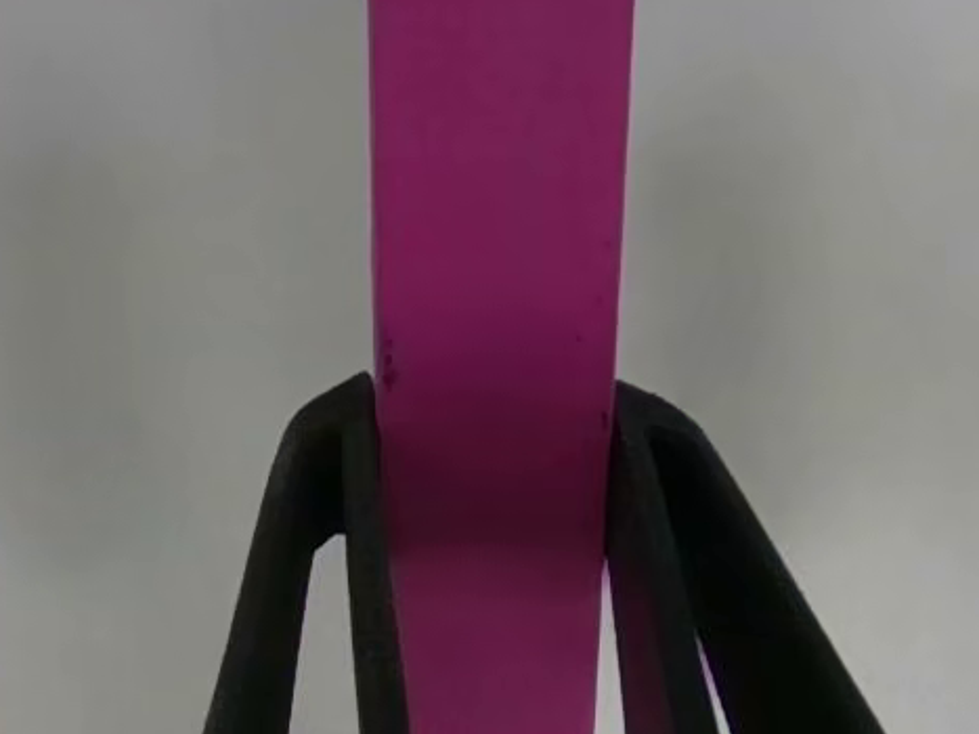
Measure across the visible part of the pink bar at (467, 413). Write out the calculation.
Real size ≈ 2.0 cm
Endpoints: (376, 413), (611, 413)
Size in pixels = 611 - 376 = 235 px
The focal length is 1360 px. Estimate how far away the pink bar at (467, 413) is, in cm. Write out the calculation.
Distance from the camera = focal length * real size / size in pixels = 1360 * 2.0 / 235 = 11.6 cm
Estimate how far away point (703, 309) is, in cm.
18.3
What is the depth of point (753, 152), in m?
0.179
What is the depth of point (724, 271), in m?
0.182
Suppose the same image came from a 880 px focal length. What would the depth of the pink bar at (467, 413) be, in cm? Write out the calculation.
Distance from the camera = focal length * real size / size in pixels = 880 * 2.0 / 235 = 7.5 cm
